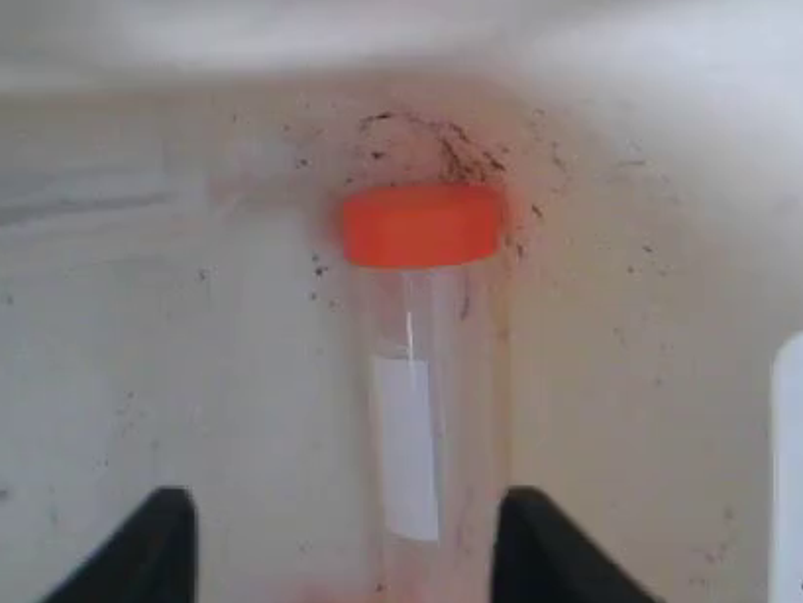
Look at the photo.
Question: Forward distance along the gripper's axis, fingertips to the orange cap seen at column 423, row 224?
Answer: ~9.5 centimetres

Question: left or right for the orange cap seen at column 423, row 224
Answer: Right

